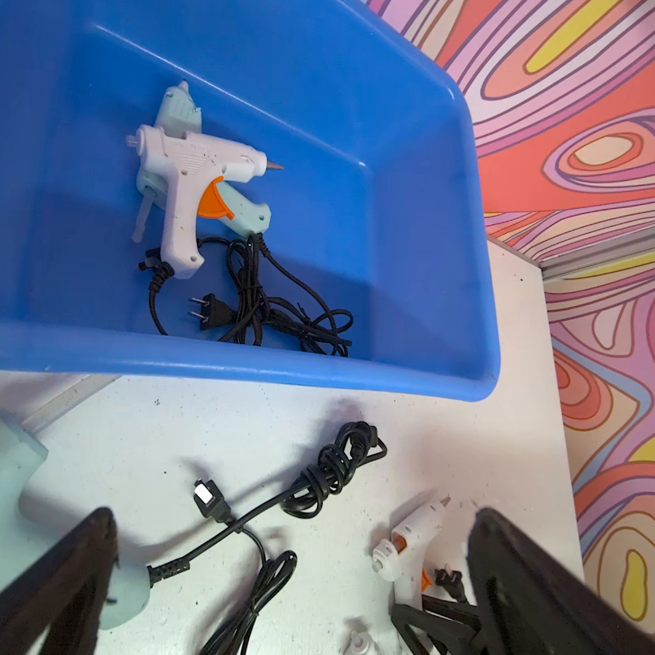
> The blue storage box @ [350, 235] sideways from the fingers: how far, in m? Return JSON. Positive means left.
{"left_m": -0.069}
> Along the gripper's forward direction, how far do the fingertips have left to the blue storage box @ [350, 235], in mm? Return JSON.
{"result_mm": 365}
